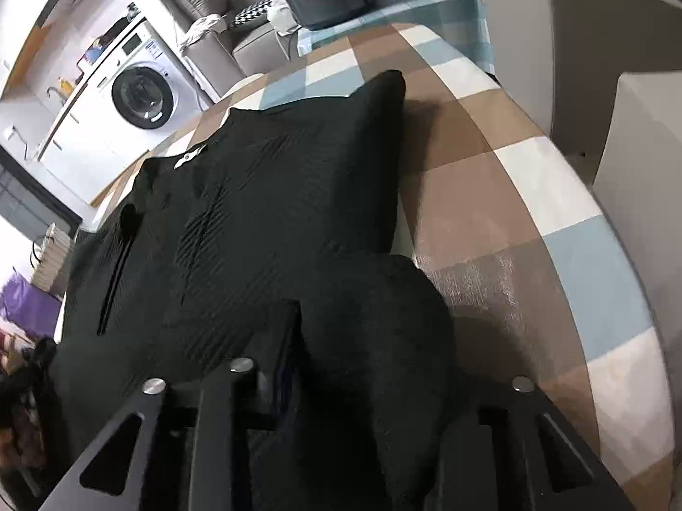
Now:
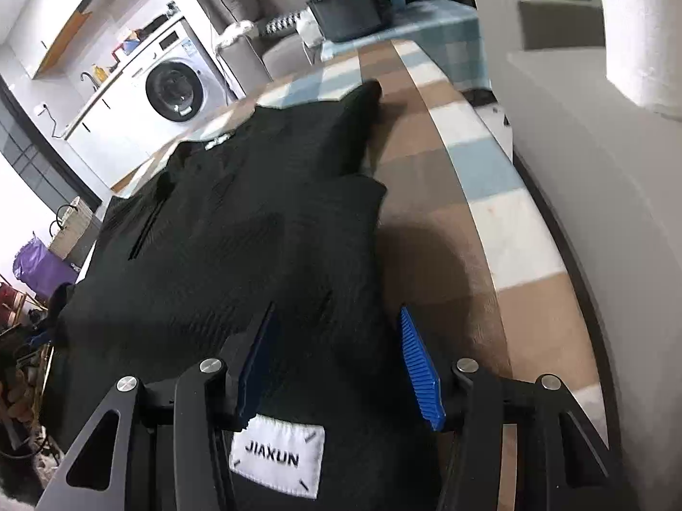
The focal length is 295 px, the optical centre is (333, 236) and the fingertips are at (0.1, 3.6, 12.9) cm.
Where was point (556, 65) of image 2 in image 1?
[667, 87]
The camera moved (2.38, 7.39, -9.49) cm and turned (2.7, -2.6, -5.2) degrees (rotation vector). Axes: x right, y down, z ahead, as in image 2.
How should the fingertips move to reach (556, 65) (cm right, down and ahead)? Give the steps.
Same point in image 1: (667, 87)
Lens distortion: too large to triangulate
Depth: about 14.9 cm
Right of the camera: about 17.3 cm
Down from the camera: about -13.3 cm
Offset = (right, down, depth) - fingertips = (17.3, -13.3, 14.9) - (0.1, 3.6, 12.9) = (17.2, -16.9, 2.0) cm
Between the fingers? no
